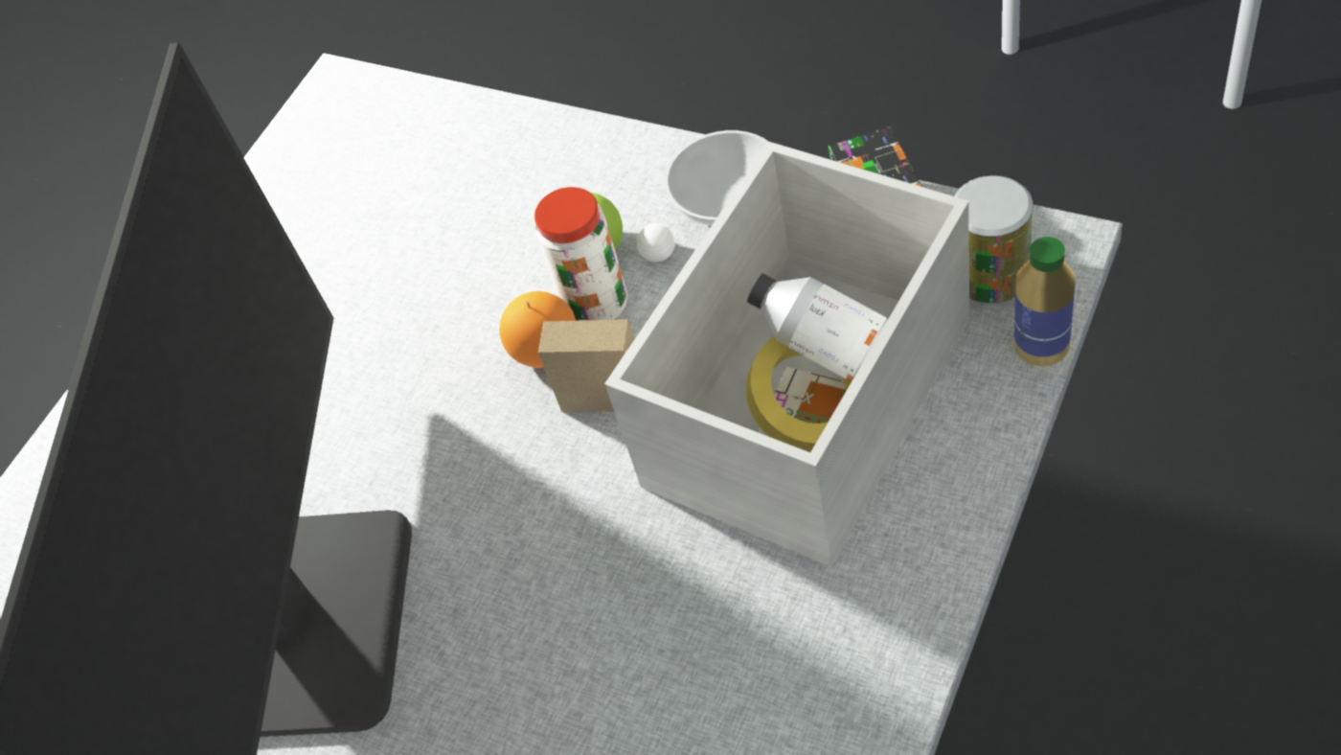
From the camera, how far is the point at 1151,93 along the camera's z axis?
250.0cm

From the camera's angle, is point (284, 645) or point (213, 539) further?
point (284, 645)

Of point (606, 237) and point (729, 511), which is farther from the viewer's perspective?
point (606, 237)

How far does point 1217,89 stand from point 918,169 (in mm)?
507

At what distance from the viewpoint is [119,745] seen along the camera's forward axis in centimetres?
102.6

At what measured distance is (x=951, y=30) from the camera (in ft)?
8.731

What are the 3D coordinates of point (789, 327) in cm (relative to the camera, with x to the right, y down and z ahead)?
(10.4, -4.4, 132.4)

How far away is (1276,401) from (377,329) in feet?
4.206

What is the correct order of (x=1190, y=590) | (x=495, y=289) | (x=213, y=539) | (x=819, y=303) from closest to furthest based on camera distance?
1. (x=213, y=539)
2. (x=819, y=303)
3. (x=495, y=289)
4. (x=1190, y=590)

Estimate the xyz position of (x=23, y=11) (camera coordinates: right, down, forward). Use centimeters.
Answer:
(-134.2, -76.0, 313.9)

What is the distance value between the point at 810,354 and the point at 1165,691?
2.875 feet

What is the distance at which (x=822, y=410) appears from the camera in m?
1.391

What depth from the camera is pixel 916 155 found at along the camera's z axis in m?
2.505

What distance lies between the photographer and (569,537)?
1.401 meters

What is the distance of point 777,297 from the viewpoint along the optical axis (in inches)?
52.49

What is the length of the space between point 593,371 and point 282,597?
34.7cm

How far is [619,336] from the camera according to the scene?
4.596 ft
